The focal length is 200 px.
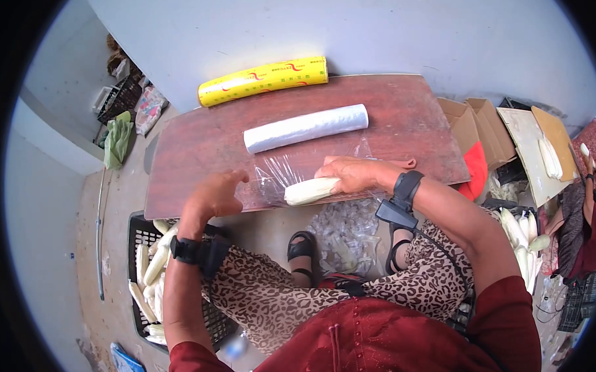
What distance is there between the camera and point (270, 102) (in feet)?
1.868

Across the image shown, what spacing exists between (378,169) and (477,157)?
42.9 centimetres

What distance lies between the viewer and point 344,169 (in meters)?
0.347

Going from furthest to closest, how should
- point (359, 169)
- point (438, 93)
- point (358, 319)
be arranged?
point (438, 93) > point (359, 169) > point (358, 319)

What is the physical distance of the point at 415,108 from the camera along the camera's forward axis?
18.87 inches

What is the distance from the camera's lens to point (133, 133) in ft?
3.597

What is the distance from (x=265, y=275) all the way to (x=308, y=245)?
300 millimetres

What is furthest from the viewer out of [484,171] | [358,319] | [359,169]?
[484,171]

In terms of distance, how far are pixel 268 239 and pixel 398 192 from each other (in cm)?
56.1

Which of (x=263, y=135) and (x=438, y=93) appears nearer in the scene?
(x=263, y=135)

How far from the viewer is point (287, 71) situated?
0.501 m

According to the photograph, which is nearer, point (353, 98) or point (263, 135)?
point (263, 135)

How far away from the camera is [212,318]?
52.4 cm

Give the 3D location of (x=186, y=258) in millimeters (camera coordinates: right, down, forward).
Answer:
(-162, 103, 243)

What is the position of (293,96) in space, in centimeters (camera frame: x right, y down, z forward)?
(-1.5, -26.7, 56.0)

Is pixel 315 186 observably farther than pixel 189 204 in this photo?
Yes

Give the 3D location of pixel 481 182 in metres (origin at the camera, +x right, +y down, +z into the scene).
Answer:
(0.538, -0.012, 0.409)

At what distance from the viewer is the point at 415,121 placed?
46.5cm

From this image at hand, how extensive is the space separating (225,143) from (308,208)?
1.258 ft

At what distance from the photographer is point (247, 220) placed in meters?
0.756

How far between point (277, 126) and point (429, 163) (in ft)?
1.270

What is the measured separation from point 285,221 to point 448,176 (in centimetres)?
56.3

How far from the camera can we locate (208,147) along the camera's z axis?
560 mm
